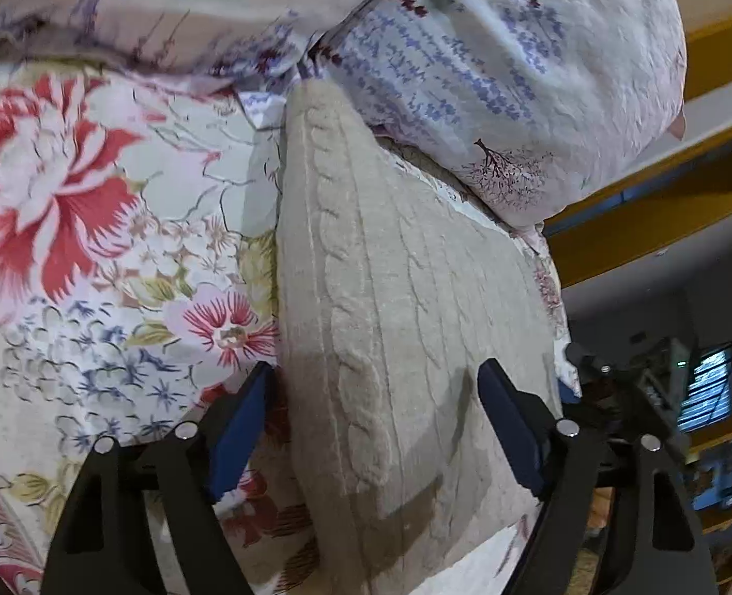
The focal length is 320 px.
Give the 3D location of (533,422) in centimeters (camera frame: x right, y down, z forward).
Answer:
(4.8, 3.7, 7.7)

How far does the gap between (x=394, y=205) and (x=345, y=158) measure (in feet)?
0.100

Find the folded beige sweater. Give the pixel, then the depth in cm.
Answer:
(381, 339), 10.2 cm

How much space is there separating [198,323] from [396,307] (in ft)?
0.244

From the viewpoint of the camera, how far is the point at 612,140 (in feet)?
0.792

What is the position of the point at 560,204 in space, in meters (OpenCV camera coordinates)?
(0.247, -0.117, 0.338)

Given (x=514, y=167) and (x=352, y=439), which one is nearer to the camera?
(x=352, y=439)

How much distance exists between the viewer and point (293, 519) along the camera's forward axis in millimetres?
106

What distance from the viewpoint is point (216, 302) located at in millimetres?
116

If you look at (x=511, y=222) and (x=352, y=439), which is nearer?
(x=352, y=439)

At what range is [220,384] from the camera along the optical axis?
0.108 meters

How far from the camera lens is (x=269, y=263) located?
0.453 feet

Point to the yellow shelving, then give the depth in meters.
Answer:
(639, 227), 1.110 meters

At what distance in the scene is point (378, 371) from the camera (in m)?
0.096

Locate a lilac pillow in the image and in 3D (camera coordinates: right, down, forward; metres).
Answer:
(509, 66), at (0.106, -0.172, 0.173)

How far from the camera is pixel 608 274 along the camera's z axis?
131.1 cm

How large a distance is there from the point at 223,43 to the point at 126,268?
11.8cm

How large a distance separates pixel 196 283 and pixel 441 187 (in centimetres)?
25.0

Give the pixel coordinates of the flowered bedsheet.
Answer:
(95, 237)

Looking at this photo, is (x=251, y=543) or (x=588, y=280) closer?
(x=251, y=543)

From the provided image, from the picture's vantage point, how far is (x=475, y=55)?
6.66 inches
